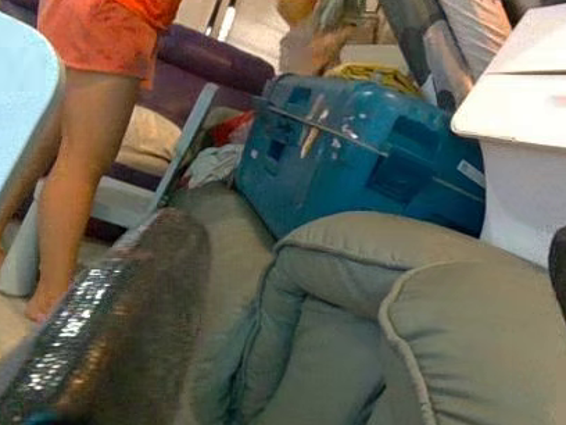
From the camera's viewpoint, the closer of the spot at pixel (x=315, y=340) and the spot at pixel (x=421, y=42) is the spot at pixel (x=315, y=340).
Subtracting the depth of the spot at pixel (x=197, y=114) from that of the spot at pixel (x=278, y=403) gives -31.8 inches.
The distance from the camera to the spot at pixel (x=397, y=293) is 14.8 inches.
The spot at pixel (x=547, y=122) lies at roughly 21.3 inches from the camera.
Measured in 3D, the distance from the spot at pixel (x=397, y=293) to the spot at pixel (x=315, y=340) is 7.5 inches.
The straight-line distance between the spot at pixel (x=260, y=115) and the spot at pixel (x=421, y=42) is 14.7 inches.
